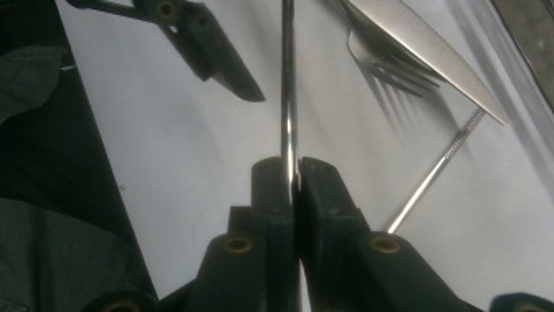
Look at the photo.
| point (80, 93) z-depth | 26.4 centimeters |
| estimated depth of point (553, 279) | 20.0 centimeters |
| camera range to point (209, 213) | 19.2 centimeters |
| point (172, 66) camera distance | 20.5 centimeters |
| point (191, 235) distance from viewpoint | 19.0 centimeters |
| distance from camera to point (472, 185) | 20.6 centimeters |
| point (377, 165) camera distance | 20.4 centimeters |
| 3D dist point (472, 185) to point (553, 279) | 6.5 centimeters |
